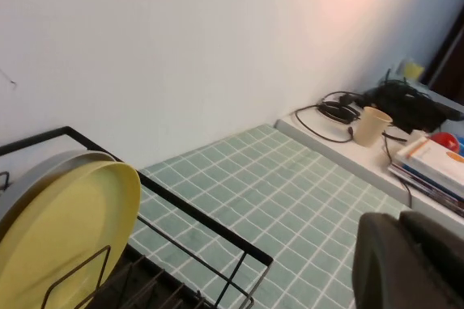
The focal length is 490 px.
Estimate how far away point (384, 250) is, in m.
0.094
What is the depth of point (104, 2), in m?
0.549
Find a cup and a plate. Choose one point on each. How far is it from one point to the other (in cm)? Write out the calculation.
Cup: at (370, 124), depth ≈ 115.1 cm
Plate: at (60, 240), depth ≈ 42.7 cm
Offset across the image ≈ 51.6 cm
Depth offset = 115.1 - 42.7 = 72.4 cm
Straight-line distance = √(offset across the image² + depth offset²) = √(51.6² + 72.4²) = 88.9 cm
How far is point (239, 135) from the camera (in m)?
1.043
